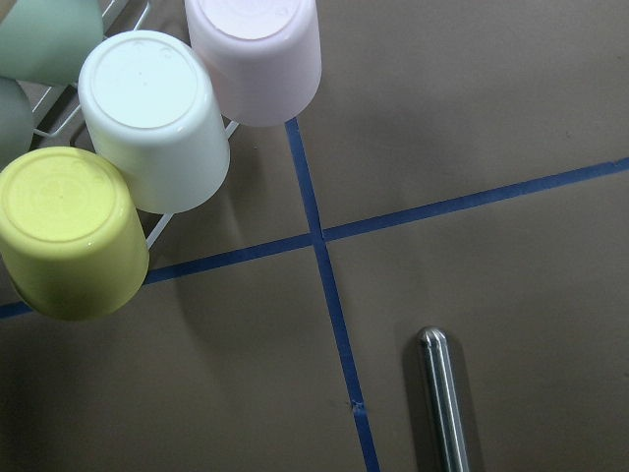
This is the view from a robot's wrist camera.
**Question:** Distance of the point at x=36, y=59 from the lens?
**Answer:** 252 millimeters

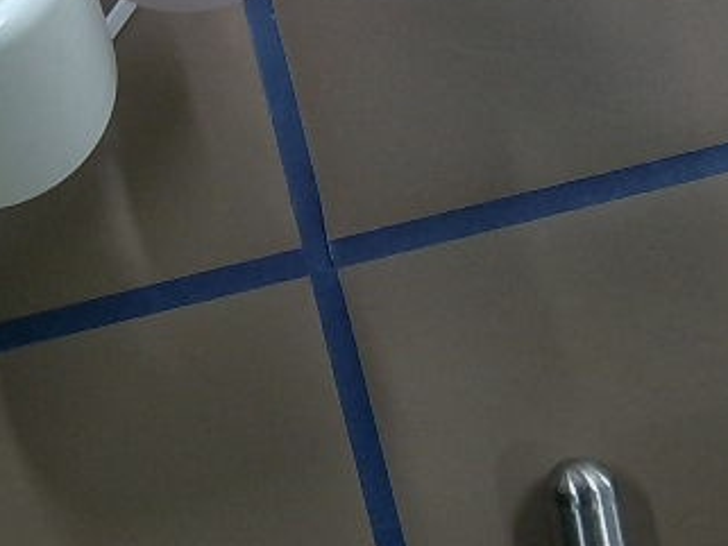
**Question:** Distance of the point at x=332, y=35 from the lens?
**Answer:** 355 millimeters

